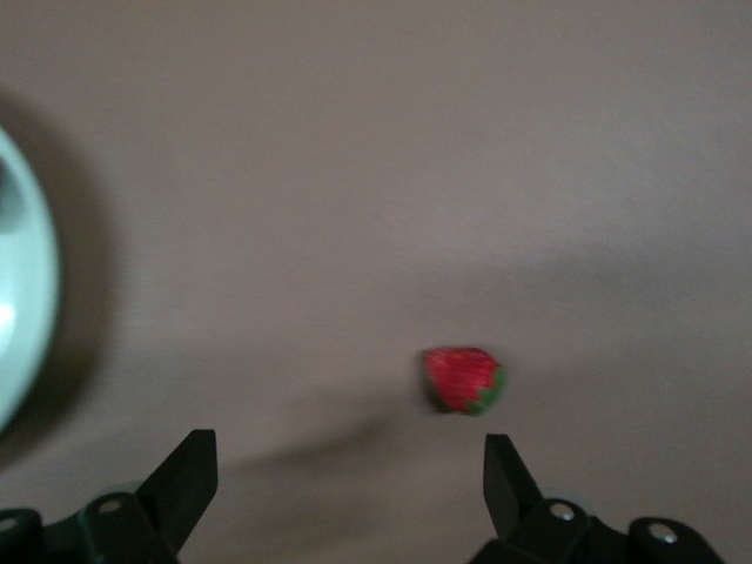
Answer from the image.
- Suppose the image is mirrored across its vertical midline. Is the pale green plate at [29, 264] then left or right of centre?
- right
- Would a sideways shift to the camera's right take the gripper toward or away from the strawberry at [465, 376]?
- toward
